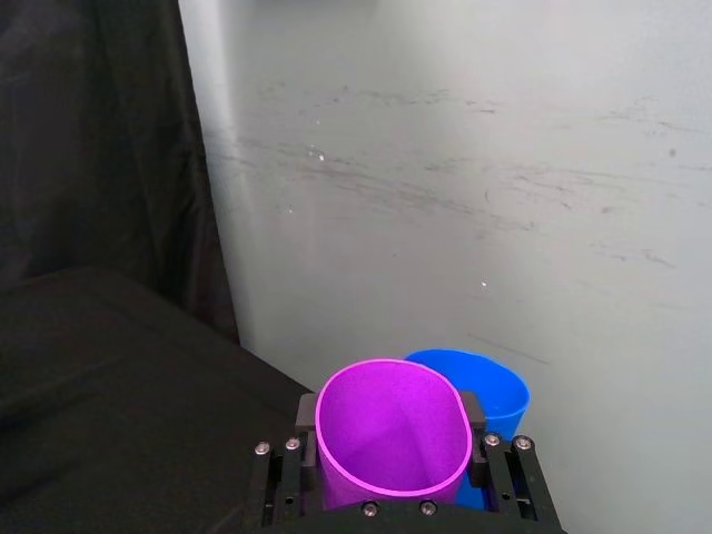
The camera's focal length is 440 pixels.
Q1. Say which is more distant from the camera: the spot at <203, 27> or the spot at <77, 116>.
A1. The spot at <203, 27>

Q2. Say which is more distant from the camera: the spot at <394, 369> or the spot at <582, 110>.
A2. The spot at <582, 110>

Q3. Say which is more distant from the camera: the spot at <617, 324> or the spot at <58, 297>.
A3. The spot at <58, 297>

Q4. How far off is the spot at <203, 27> from the spot at <582, 110> in mm?
A4. ~724mm

Q5. How far is the spot at <394, 369> from the spot at <617, 324> in mm?
A5. ~477mm

Q6. Need depth of the spot at <366, 165> from the camera. (Unit: mm)
A6. ~700mm

Q7. How far would I have to move to get from the spot at <58, 297> to the spot at <77, 116> in a straight line in mm?
A7. ~284mm

